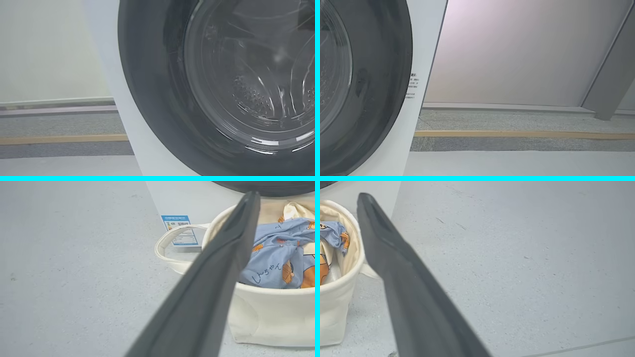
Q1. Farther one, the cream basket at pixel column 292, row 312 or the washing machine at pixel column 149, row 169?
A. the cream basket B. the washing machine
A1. B

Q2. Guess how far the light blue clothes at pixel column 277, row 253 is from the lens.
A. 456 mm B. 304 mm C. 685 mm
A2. A

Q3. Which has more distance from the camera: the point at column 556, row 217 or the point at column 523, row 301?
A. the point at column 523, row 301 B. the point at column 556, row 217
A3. B

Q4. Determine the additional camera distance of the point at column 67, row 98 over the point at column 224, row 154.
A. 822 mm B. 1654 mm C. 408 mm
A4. A

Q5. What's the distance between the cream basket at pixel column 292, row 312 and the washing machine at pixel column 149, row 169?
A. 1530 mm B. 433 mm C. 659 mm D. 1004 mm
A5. B

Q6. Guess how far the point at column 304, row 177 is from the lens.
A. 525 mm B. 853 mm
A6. A

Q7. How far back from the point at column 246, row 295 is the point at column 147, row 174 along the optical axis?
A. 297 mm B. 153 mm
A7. B

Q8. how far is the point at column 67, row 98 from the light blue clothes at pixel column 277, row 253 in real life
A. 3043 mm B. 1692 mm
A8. B

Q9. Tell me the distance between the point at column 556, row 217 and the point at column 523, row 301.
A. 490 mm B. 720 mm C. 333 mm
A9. A

